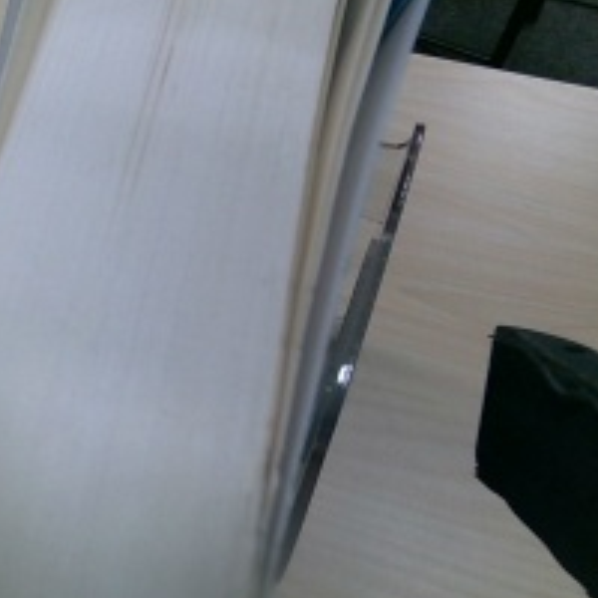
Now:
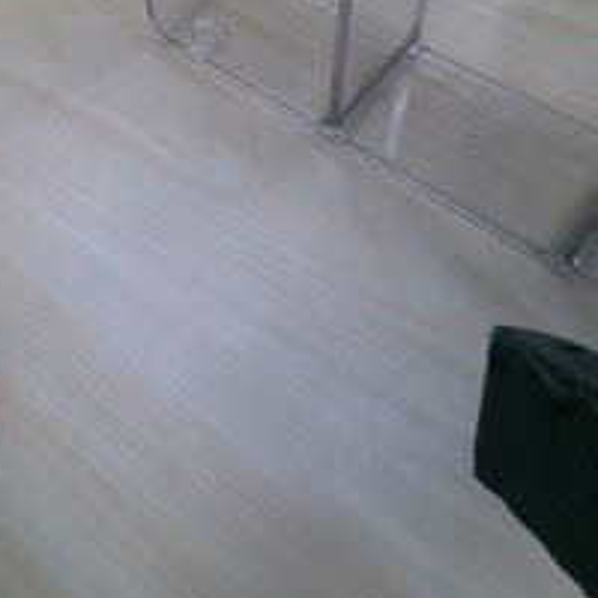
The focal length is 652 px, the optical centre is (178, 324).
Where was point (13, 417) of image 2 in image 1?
out of view
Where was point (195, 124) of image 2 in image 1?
out of view
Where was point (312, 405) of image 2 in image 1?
out of view
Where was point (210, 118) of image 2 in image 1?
out of view
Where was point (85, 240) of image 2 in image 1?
out of view
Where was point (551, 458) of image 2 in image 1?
on the gripper
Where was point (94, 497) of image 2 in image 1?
out of view
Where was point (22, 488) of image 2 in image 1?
out of view
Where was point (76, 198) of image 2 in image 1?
out of view
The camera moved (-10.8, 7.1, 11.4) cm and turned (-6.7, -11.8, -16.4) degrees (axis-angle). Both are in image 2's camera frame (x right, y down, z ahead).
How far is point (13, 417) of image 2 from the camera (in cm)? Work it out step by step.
Match in image 1: out of view, so can't triangulate
Depth ~ 19.4 cm
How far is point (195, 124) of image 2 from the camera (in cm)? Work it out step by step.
Match in image 1: out of view, so can't triangulate
Depth ~ 22.3 cm
